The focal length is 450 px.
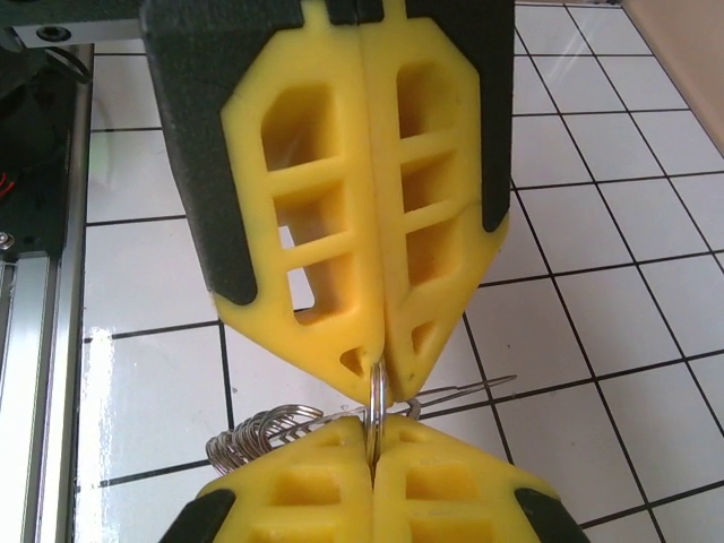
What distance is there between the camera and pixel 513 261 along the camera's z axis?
42.1 cm

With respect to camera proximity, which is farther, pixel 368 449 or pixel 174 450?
pixel 174 450

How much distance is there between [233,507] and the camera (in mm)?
60

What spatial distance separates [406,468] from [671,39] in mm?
806

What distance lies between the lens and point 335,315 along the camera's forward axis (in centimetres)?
7.3

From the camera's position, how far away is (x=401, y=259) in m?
0.072

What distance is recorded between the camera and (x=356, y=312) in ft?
0.236

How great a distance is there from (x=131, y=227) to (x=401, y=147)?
0.360 metres

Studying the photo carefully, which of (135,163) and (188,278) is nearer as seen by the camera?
(188,278)

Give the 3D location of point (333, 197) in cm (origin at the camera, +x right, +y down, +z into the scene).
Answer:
(-0.4, -1.2, 6.8)

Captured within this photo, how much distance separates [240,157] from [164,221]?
353mm

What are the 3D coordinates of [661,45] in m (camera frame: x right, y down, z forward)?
(0.434, -0.334, 0.642)

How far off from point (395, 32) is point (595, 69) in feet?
2.101

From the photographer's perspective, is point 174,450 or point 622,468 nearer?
point 174,450

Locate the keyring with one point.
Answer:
[377, 396]

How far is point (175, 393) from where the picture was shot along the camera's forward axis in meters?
0.319

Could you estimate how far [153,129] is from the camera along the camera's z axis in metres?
0.415

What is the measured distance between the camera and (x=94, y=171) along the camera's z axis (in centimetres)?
38.4
